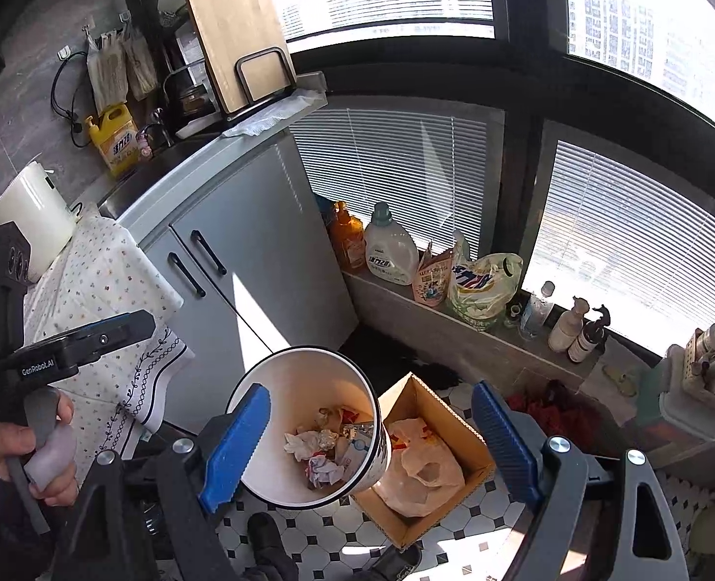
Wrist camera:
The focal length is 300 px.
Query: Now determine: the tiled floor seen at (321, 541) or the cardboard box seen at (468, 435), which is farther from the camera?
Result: the tiled floor
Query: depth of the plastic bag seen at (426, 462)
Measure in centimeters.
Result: 77.2 cm
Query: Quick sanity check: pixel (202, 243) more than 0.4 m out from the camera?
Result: yes
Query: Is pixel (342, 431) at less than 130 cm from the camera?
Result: yes
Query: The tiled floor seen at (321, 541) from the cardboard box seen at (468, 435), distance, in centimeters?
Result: 67.7 cm
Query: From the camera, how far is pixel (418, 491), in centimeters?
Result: 73.8 cm
